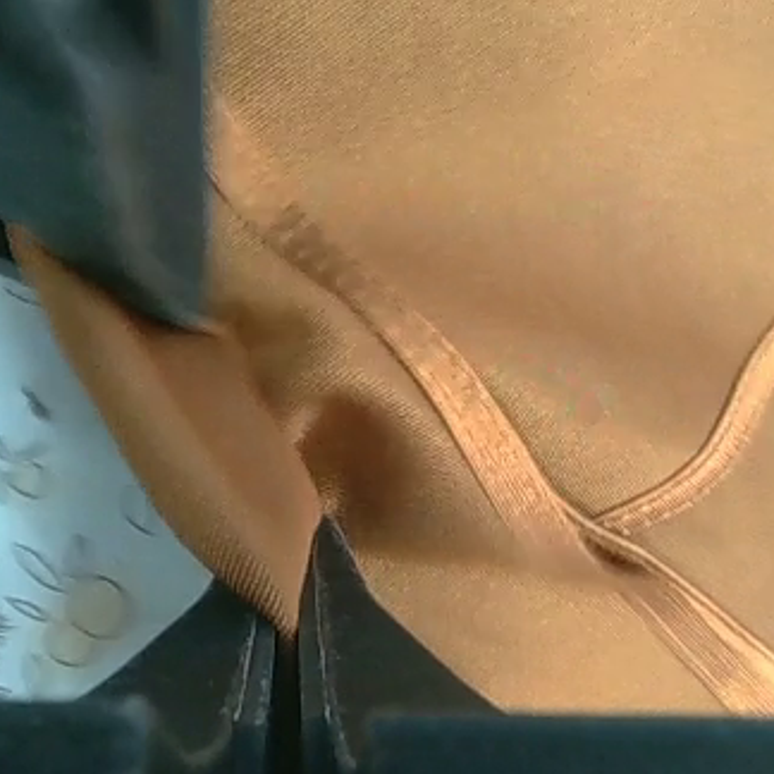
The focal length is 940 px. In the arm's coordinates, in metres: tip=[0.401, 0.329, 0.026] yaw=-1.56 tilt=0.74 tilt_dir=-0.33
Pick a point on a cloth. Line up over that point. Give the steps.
Cloth: pixel (636, 266)
Where the gripper would land: (277, 527)
Offset right in the picture ≈ 0.063 m
Offset up in the picture ≈ 0.042 m
Picture right, in the arm's axes = (cos(yaw), sin(yaw)) = (cos(-1.56), sin(-1.56)) = (0.011, -1.000)
Picture up, in the arm's axes = (-sin(yaw), cos(yaw)) = (1.000, 0.011)
Move = offset right · picture right + offset up · picture up = 0.063 · (0.011, -1.000) + 0.042 · (1.000, 0.011) = (0.043, -0.063) m
Goal = tip + move = (0.401, 0.329) + (0.043, -0.063) = (0.444, 0.266) m
Distance to move = √(0.043² + (-0.063)²) = 0.076 m
Lined up before the move (within 0.02 m)? 0.076 ≥ 0.02, so no
